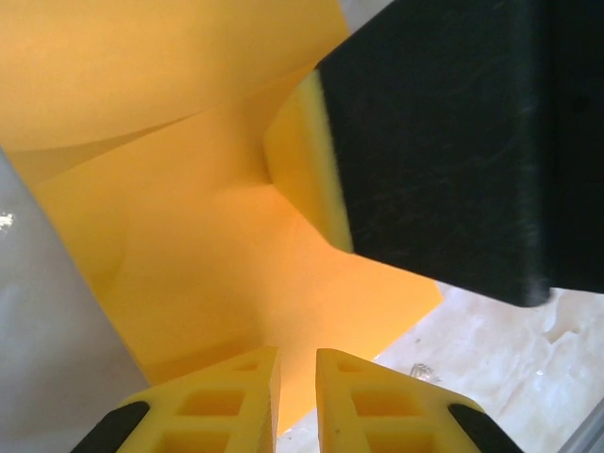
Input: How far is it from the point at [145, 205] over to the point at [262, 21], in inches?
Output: 2.3 in
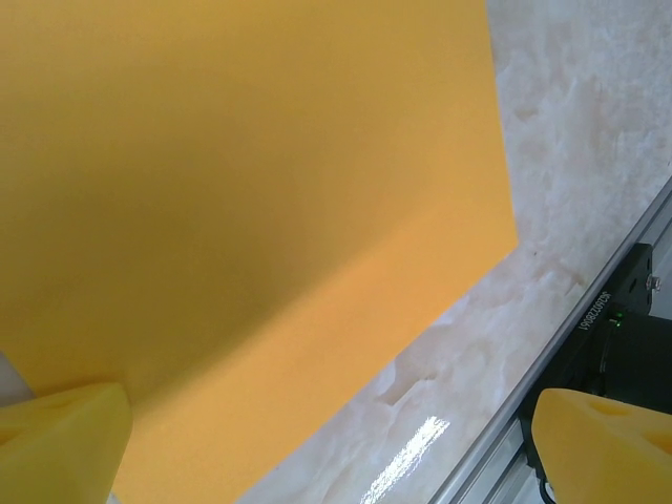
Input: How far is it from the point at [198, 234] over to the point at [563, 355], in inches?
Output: 9.5 in
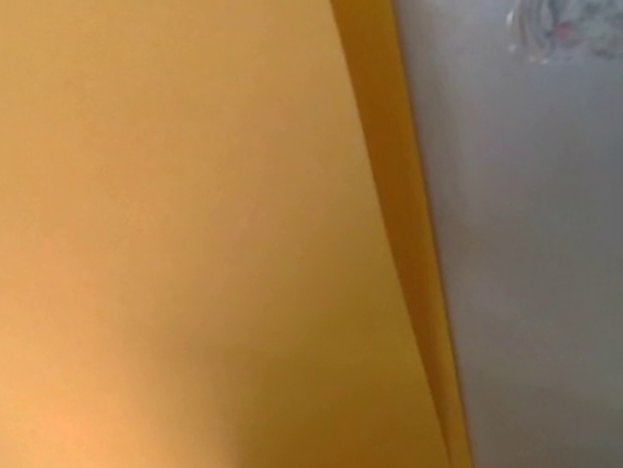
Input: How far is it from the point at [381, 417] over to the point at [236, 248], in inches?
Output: 1.0 in
